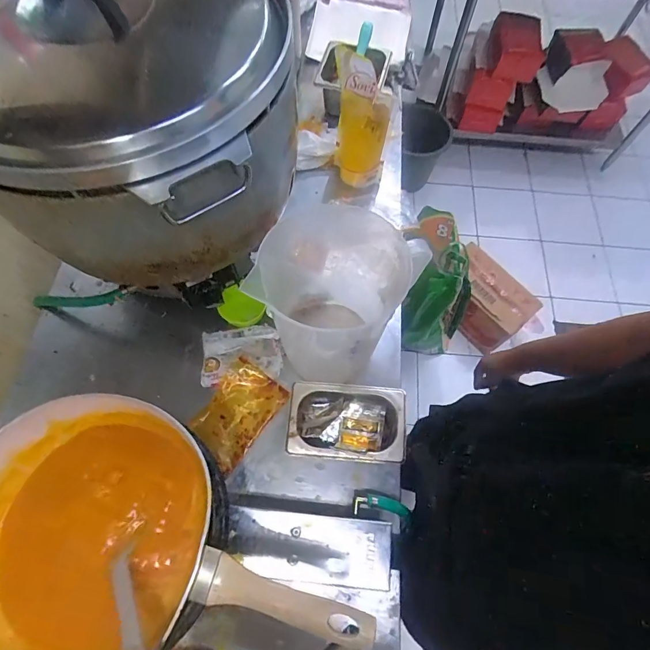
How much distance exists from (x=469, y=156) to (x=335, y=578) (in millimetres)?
1843

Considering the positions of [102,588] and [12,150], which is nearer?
[12,150]

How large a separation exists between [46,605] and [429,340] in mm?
1186

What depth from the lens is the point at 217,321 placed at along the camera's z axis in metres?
0.73

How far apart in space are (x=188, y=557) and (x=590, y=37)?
2.23 m

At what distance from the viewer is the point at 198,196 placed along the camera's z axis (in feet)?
1.55

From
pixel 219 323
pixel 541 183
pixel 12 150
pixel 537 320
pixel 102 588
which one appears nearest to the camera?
pixel 12 150

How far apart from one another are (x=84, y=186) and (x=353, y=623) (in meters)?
0.52

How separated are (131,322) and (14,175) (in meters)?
0.40

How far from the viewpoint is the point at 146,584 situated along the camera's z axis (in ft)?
1.51

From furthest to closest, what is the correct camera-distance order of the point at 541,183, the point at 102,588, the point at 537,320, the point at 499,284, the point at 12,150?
the point at 541,183 → the point at 537,320 → the point at 499,284 → the point at 102,588 → the point at 12,150

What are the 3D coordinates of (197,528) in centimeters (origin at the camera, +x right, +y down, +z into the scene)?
(-15.5, 24.8, 48.1)

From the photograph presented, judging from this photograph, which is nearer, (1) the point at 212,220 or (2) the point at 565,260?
(1) the point at 212,220

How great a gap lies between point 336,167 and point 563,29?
1.33 metres

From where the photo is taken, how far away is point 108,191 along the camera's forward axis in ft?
1.35

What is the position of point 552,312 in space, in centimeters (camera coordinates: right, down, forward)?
(91.0, -5.0, 158.4)

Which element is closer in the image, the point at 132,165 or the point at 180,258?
the point at 132,165

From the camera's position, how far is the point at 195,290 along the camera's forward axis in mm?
668

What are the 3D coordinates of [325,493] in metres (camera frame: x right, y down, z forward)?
(0.001, 0.271, 0.636)

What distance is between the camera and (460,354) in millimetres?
1542

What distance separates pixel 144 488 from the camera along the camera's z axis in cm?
50.1

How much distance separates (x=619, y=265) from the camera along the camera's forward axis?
1.67m

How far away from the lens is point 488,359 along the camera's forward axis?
0.76m
